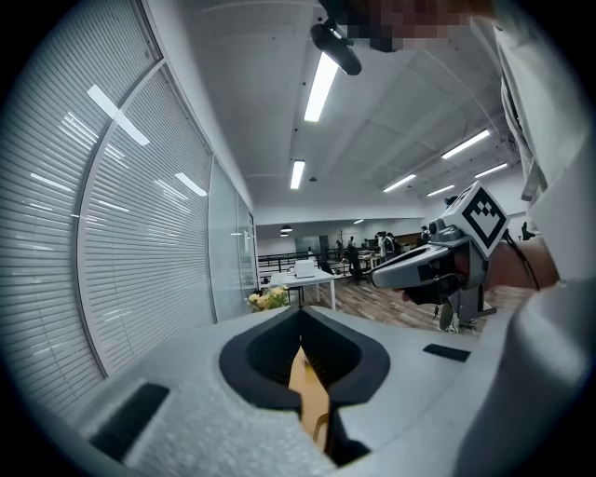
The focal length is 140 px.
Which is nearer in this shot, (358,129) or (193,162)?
(193,162)

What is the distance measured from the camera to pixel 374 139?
274.4cm

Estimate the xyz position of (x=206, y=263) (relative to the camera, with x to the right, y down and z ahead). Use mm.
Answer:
(-860, 232, 1168)

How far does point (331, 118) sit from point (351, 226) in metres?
3.821

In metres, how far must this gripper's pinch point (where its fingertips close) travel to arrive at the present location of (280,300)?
0.527

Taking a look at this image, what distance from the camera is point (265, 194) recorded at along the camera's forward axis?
173.61 inches

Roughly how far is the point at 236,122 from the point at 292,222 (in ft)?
10.316

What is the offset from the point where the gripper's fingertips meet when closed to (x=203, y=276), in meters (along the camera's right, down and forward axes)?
(-0.852, 0.283, 0.982)

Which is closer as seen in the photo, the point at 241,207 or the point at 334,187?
the point at 241,207

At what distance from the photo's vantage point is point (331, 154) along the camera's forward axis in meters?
3.370

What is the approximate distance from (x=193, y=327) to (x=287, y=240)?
4.349 m

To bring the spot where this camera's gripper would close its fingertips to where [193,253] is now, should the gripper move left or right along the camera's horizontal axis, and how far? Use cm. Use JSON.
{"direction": "left", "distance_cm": 84.8}

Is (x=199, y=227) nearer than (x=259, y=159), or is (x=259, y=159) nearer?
(x=199, y=227)

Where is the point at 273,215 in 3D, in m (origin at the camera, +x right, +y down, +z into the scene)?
(-0.813, -0.738, 4.472)

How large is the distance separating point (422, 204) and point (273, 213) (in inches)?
262.33

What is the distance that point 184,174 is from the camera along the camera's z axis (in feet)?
2.771

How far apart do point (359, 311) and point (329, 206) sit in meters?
3.450

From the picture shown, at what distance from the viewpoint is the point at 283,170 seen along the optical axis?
151.22 inches

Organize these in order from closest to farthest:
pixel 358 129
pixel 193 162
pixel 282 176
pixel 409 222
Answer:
1. pixel 193 162
2. pixel 358 129
3. pixel 282 176
4. pixel 409 222

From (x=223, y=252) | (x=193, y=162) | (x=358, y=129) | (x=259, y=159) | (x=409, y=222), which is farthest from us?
(x=409, y=222)

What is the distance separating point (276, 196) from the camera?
4.460m

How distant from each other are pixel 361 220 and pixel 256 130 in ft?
14.729

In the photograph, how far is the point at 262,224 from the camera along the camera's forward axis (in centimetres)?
442.6

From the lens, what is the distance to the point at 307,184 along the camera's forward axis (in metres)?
4.576

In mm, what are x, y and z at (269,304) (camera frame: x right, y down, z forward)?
(-122, 278, 556)

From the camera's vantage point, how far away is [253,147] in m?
2.774

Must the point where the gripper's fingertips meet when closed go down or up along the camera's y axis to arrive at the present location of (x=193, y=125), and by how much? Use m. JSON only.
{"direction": "up", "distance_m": 1.024}
